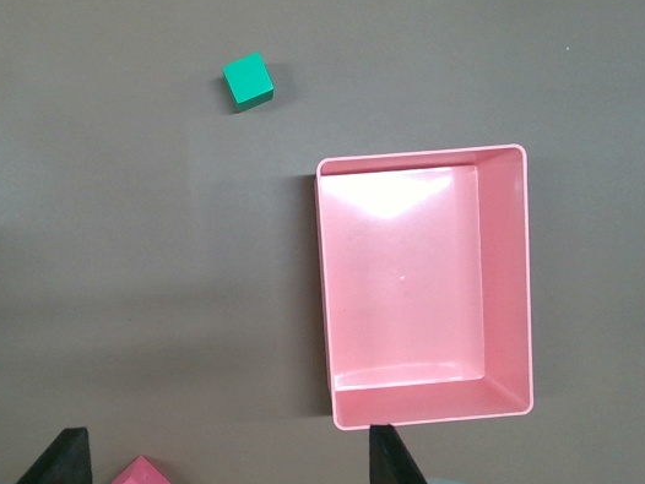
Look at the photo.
Not the length, the width: how wide is the green cube at pixel x=247, y=75? In cm, please. No need to be exact. Just the number. -> 5
